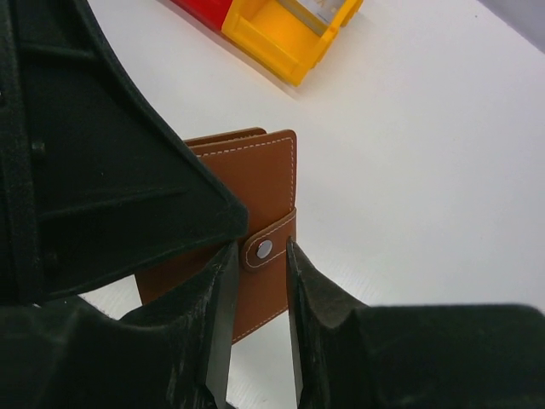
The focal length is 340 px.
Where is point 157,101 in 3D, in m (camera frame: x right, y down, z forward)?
(-0.146, -0.130, 0.414)

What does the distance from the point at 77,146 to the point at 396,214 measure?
417mm

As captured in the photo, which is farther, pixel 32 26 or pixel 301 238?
pixel 301 238

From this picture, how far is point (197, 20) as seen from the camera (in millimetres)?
445

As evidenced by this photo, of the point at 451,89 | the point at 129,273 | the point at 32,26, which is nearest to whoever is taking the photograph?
the point at 32,26

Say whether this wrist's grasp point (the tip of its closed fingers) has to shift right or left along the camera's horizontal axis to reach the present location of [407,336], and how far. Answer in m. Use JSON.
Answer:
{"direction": "right", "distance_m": 0.019}

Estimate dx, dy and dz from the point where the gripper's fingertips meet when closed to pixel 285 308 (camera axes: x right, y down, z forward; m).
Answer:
(0.012, 0.037, 0.038)

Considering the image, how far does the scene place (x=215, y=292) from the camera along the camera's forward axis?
9.2 centimetres

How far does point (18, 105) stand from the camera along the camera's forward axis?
0.072 metres

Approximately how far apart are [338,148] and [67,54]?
39.5 cm

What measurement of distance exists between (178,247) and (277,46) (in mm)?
359

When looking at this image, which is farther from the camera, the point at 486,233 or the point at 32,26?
the point at 486,233

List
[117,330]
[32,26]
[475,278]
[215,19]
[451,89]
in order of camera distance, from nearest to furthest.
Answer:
1. [117,330]
2. [32,26]
3. [215,19]
4. [475,278]
5. [451,89]

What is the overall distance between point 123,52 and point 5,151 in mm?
412

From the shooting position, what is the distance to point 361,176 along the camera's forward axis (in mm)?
448

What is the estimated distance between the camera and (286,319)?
39.4 centimetres

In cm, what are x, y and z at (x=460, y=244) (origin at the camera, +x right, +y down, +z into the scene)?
(25.5, 5.3, 45.7)

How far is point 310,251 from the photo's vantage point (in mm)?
415

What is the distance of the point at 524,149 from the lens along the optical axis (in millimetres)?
509

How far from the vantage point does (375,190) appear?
44.8 centimetres

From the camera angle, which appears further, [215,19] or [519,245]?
[519,245]

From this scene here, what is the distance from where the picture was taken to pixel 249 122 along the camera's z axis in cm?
43.2

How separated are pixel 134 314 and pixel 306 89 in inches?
16.94

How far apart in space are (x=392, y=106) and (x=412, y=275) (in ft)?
0.778

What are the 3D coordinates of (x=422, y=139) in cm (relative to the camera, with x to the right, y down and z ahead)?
(21.2, -9.6, 47.7)

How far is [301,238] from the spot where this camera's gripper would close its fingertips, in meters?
0.272

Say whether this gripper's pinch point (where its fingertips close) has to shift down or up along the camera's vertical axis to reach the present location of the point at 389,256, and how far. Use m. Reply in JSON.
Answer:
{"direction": "down", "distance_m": 0.046}
